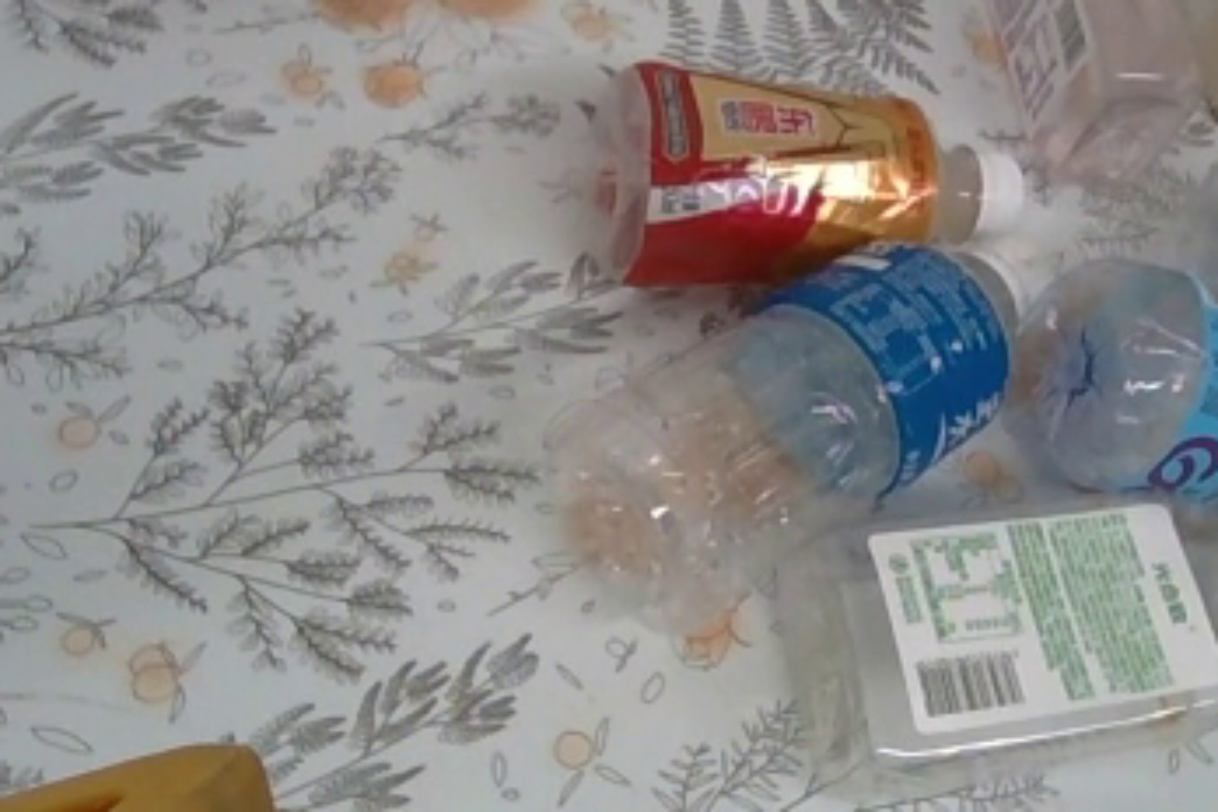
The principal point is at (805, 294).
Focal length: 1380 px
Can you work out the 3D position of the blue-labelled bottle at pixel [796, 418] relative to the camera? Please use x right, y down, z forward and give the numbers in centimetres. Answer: (-0.3, 3.2, 35.6)
